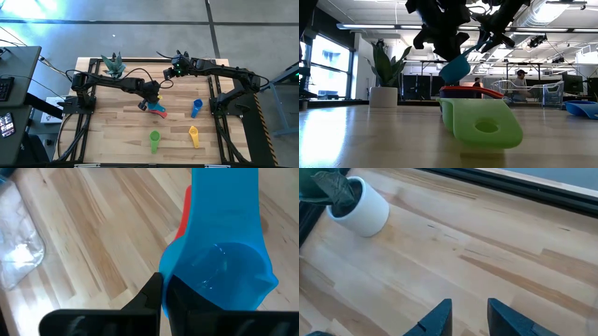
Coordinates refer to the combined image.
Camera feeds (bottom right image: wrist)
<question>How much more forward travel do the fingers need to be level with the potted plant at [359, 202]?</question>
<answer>11.3in</answer>
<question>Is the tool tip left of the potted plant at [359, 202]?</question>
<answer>no</answer>
